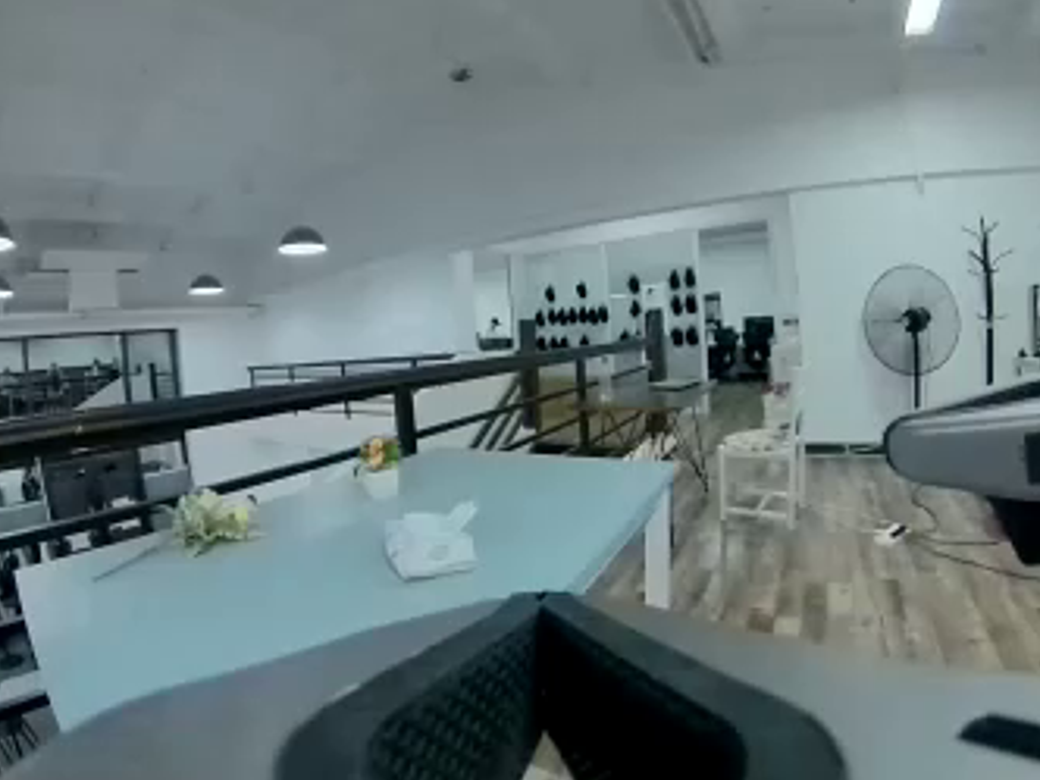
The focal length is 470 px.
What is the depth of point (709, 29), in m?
3.013
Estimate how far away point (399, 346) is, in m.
5.020
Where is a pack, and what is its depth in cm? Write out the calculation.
Location: (433, 540)
Edges: (386, 551), (472, 535)
Apparent span = √((472 − 386)² + (551 − 535)²) = 87 px
Physical span ≈ 13.3 cm
Distance = focal length × physical span / apparent span = 470 × 13.3 / 87 = 71.9 cm
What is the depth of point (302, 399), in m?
1.191
